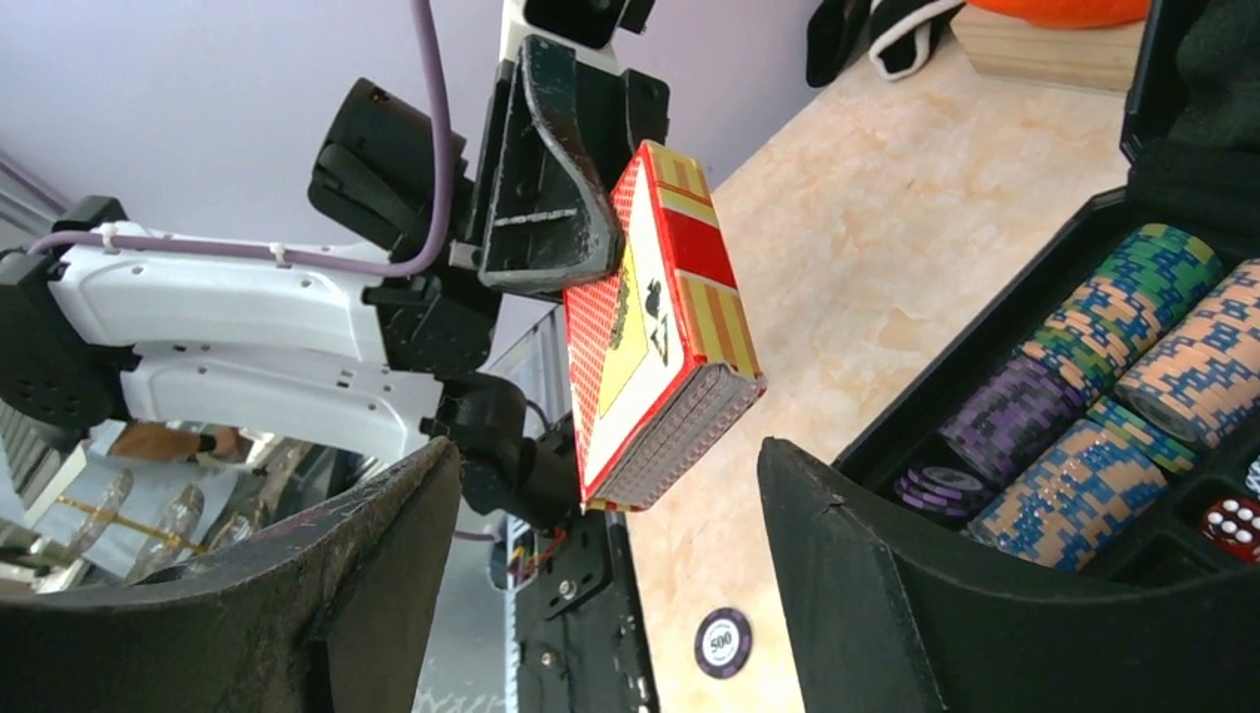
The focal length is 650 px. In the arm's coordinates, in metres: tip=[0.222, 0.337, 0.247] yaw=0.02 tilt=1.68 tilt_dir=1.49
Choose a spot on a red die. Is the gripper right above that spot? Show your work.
Red die: at (1231, 519)
Spot straight below the gripper: below the picture
Error right in the picture ~ 0.115 m
Error up in the picture ~ 0.034 m
Picture right, in the arm's axes = (cos(yaw), sin(yaw)) = (cos(0.02), sin(0.02)) = (1.000, 0.020)
Picture up, in the arm's axes = (-sin(yaw), cos(yaw)) = (-0.020, 1.000)
Move = error right * picture right + error up * picture up = 0.115 * (1.000, 0.020) + 0.034 * (-0.020, 1.000) = (0.114, 0.036) m
New position = tip + move = (0.222, 0.337) + (0.114, 0.036) = (0.336, 0.373) m
Length of the move = sqrt(0.114**2 + 0.036**2) = 0.120 m
Lined up (within 0.02 m)? 0.120 >= 0.02, so no
